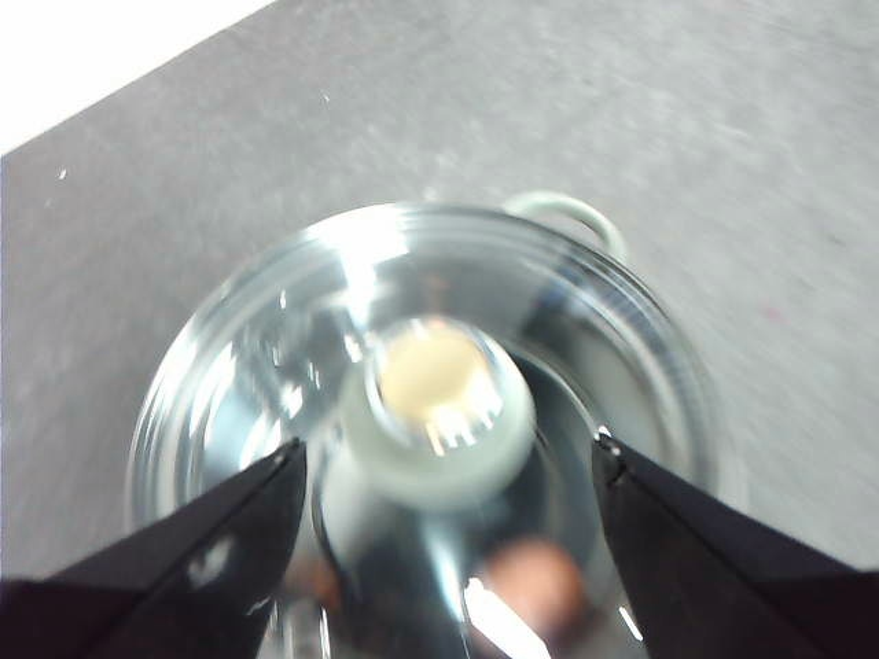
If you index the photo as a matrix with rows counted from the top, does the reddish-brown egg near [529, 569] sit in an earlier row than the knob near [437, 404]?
no

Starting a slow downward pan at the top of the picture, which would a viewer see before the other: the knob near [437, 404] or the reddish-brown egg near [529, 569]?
the knob

